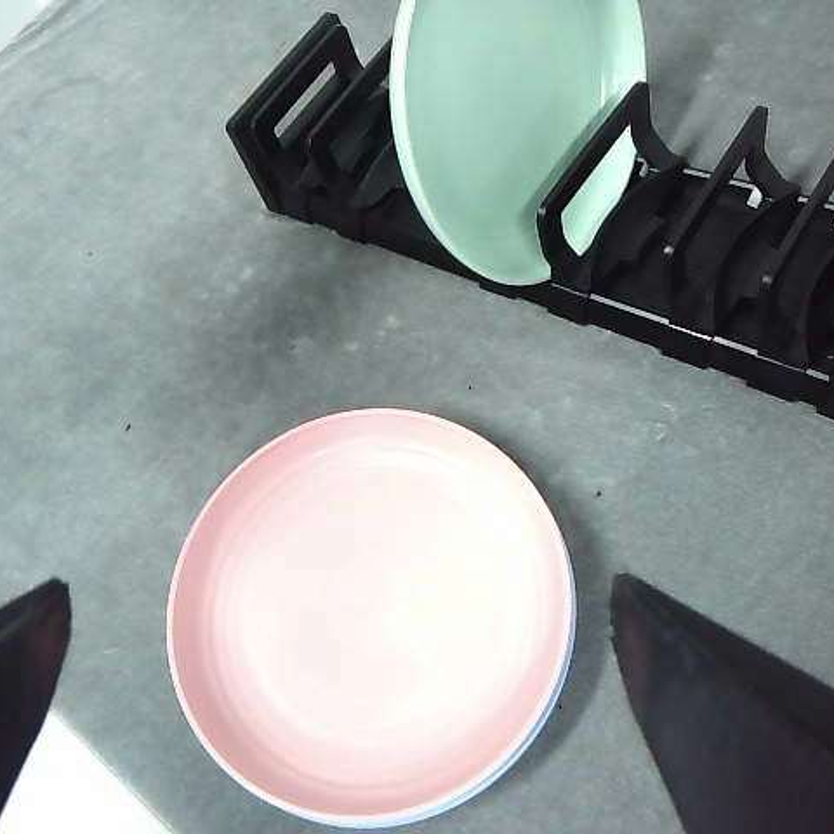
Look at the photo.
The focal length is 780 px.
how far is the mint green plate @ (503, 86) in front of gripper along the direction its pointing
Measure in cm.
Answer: 35.5 cm
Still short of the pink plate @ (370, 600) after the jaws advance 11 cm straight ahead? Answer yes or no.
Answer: yes
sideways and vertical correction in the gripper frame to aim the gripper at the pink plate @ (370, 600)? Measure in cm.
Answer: 1.5 cm right and 16.2 cm down
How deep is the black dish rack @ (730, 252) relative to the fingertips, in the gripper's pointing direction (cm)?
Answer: 31.0 cm
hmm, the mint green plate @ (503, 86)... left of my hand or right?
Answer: right
